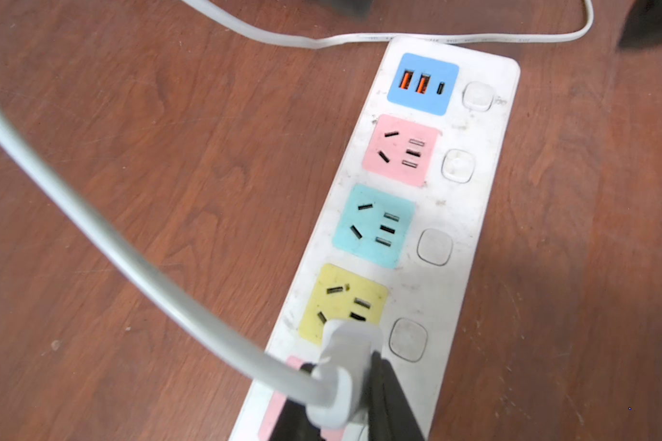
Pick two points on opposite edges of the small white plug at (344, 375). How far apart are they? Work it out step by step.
Physical size ≈ 1.3 cm
Edges: (315, 367), (366, 381)
Size in the image = √((366 − 315)² + (381 − 367)²) = 53 px
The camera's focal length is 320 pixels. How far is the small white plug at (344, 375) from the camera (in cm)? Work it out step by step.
Depth = focal length × physical size / size in the image = 320 × 1.3 / 53 = 7.8 cm
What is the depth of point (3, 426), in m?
0.178
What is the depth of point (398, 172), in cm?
19.8
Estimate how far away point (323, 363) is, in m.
0.078
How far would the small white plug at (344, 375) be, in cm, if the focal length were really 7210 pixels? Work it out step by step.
Depth = focal length × physical size / size in the image = 7210 × 1.3 / 53 = 176.8 cm
